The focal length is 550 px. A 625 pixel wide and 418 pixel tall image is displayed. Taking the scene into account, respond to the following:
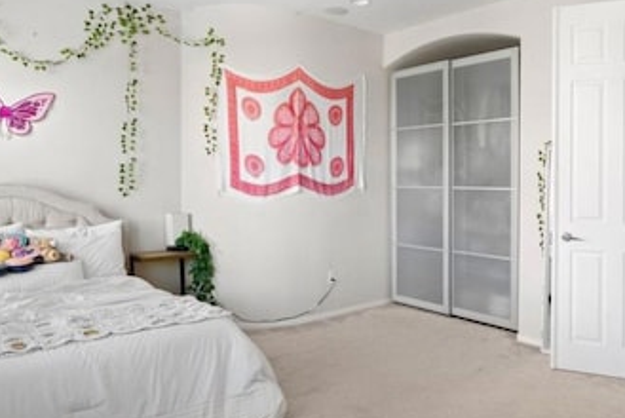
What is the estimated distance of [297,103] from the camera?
4837 millimetres

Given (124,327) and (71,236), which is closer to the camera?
(124,327)

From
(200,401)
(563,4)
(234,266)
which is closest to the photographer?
(200,401)

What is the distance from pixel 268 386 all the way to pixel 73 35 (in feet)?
10.2

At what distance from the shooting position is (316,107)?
16.2ft

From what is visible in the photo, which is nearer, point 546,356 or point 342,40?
point 546,356

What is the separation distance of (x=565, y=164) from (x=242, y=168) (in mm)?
2642

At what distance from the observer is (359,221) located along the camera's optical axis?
5271 millimetres

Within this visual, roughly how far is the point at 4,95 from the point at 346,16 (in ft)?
8.58

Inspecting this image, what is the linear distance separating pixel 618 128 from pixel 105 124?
150 inches

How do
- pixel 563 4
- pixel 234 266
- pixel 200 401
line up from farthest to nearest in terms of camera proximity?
pixel 234 266 → pixel 563 4 → pixel 200 401

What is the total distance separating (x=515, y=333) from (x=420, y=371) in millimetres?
1179

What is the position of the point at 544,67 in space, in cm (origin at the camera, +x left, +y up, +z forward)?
(-173, 105, 376)

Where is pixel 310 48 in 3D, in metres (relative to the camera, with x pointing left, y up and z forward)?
(-0.01, 1.44, 4.87)

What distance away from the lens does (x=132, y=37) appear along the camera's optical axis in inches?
184

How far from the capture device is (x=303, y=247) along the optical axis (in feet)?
16.2

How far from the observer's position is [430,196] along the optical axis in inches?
202

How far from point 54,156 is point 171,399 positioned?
244cm

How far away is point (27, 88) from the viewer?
433cm

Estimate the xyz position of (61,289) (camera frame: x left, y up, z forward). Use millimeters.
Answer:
(1450, -464, 3683)

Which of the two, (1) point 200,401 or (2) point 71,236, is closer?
(1) point 200,401

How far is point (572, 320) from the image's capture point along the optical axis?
3.37m

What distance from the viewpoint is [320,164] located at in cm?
499
